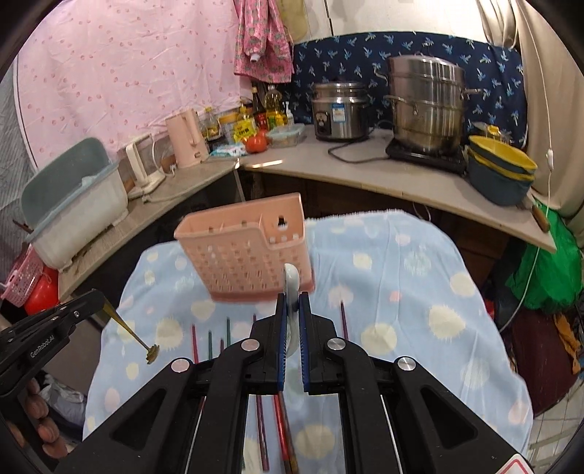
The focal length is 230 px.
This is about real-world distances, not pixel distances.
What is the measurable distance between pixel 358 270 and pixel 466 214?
1.106 ft

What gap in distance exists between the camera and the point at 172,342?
1.039 ft

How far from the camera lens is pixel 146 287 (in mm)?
418

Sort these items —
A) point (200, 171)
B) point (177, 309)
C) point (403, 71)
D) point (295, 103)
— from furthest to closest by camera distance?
point (295, 103)
point (200, 171)
point (403, 71)
point (177, 309)

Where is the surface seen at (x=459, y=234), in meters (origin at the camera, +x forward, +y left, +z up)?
(0.572, -0.520, 0.032)

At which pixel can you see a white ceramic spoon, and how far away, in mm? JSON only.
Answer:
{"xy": [292, 288], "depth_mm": 119}

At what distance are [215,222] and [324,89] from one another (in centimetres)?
73.9

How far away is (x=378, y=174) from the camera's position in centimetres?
60.4

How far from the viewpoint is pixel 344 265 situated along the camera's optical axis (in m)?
0.384

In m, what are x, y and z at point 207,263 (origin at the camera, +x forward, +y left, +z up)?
(0.327, 0.131, -0.027)

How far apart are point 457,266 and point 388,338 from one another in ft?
0.600

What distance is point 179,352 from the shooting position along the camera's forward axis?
0.303 metres

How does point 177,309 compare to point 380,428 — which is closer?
point 380,428

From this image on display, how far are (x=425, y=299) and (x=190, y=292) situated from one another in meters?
0.413

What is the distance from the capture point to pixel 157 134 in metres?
0.785

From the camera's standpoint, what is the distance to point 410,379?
0.184 ft

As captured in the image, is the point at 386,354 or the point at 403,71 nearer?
the point at 386,354

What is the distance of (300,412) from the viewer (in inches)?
8.69
